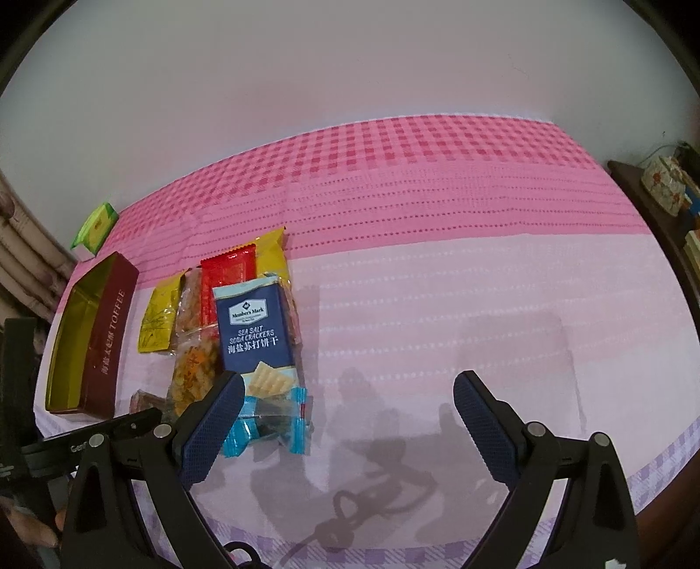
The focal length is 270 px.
[request] please estimate depth for the blue cracker pack at column 256, row 328
[reply] 17.6 centimeters
[request] What is the distance between the camera and the light blue candy at column 271, row 420?
[reply] 14.2 centimeters
[request] Tell me how far into the scene the spot at column 189, row 224 sits, measured from the camera.
[reply] 34.0 centimeters
[request] Is the spot at column 356, row 408 more than 8.6 centimeters from where the picture was taken? Reply YES or NO.
[reply] YES
[request] Which is closest to the camera between the spot at column 239, row 206 and the spot at column 154, row 419?
[reply] The spot at column 154, row 419
[request] Report the depth value at the spot at column 167, row 179.
[reply] 46.1 centimeters
